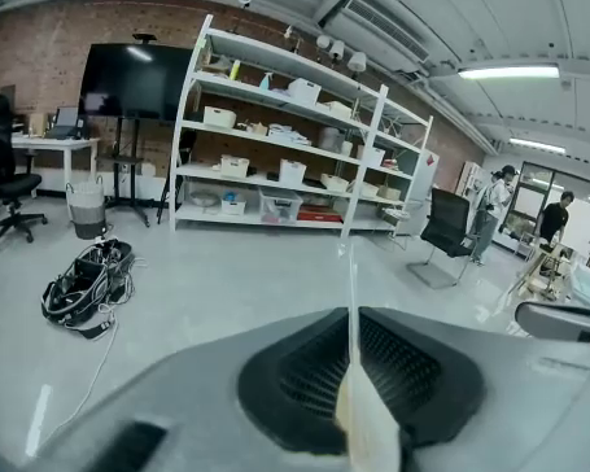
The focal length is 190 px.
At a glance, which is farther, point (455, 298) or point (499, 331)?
point (455, 298)

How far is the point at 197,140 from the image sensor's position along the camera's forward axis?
2094mm

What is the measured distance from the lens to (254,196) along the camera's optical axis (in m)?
2.555

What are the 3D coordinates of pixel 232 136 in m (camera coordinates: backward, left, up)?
(-2.173, 0.778, 1.134)

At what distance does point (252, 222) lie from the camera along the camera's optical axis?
81.61 inches

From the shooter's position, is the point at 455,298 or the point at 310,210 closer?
the point at 455,298

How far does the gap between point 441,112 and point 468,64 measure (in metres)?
1.339

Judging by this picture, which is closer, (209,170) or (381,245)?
(209,170)

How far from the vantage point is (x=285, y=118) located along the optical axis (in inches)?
87.37

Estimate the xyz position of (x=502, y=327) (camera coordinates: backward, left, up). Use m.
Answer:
(-1.079, -1.785, -0.936)

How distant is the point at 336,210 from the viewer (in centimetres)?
285.1

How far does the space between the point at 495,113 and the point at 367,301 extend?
4.291m

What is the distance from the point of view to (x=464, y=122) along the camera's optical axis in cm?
246.5

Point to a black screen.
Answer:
[136,81]

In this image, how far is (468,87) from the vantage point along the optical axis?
5.852ft

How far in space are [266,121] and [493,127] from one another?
15.921 ft

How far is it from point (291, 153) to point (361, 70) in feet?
4.347

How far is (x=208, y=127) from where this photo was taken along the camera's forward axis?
1.577m
